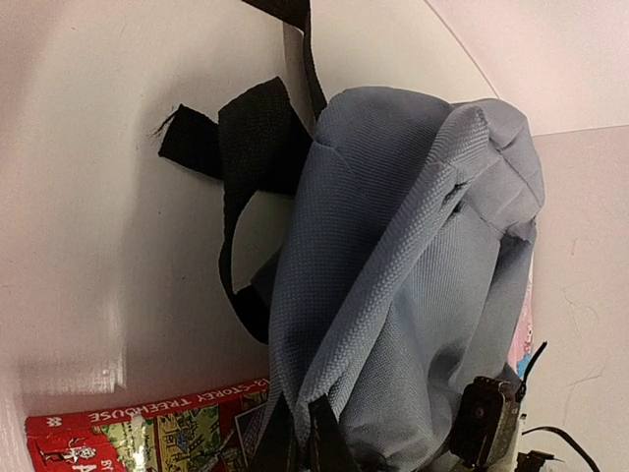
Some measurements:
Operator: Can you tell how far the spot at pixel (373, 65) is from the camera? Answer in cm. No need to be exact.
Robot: Close to 26 cm.
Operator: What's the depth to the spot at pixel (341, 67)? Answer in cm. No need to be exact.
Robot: Around 23 cm.
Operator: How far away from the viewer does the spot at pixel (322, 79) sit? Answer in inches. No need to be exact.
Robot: The depth is 8 in.
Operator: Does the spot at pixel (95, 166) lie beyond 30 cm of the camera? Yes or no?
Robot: no
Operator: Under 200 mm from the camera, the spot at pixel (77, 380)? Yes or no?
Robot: yes
